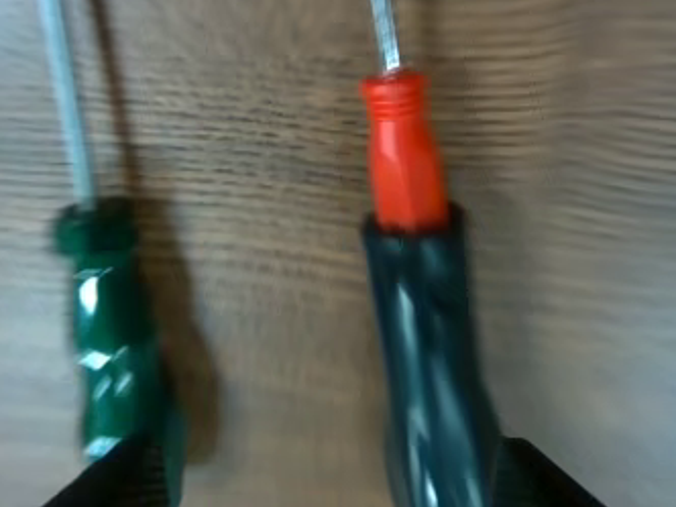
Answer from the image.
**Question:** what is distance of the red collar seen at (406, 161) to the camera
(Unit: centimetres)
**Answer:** Roughly 10.1 centimetres.

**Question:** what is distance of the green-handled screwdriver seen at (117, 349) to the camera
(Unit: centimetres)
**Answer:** Roughly 12.4 centimetres.

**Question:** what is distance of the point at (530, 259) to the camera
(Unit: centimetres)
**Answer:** Roughly 12.0 centimetres.

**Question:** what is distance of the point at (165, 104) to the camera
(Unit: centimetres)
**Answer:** Roughly 11.6 centimetres.

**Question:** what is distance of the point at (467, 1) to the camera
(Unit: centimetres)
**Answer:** Roughly 10.2 centimetres.

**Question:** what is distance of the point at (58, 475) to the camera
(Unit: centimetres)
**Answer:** Roughly 16.2 centimetres.

